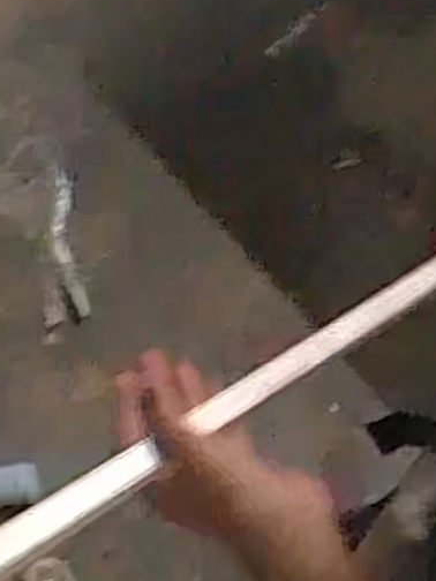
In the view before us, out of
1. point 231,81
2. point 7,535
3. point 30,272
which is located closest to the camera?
point 7,535

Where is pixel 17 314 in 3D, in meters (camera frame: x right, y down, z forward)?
(-0.363, 0.043, 1.633)

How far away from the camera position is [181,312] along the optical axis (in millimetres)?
1745

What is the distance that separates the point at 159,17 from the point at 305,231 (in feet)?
1.71

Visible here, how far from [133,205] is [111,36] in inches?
13.55

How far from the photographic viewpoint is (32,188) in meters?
1.73

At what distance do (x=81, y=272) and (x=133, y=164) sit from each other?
0.833 feet

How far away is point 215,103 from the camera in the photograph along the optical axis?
184.3cm

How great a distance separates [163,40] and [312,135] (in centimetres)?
35.9

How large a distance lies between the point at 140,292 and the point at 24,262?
224 mm

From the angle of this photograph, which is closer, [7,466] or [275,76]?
[7,466]

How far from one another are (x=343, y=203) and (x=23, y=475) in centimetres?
84.1

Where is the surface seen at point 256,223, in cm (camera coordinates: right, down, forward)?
(7.7, -13.6, 184.2)

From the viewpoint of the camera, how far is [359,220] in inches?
74.24

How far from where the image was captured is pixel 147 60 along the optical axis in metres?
1.81

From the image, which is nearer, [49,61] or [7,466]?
[7,466]

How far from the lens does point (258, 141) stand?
6.080ft

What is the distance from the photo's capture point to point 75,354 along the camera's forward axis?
1.62 meters

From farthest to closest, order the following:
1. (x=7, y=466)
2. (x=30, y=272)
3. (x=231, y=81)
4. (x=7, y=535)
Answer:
(x=231, y=81), (x=30, y=272), (x=7, y=466), (x=7, y=535)

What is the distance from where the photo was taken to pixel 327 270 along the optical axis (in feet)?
6.10

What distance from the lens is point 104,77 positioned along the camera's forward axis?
1.79m

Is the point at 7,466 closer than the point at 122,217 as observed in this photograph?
Yes

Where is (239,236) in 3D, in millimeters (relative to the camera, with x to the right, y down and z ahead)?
(42, -108, 1831)
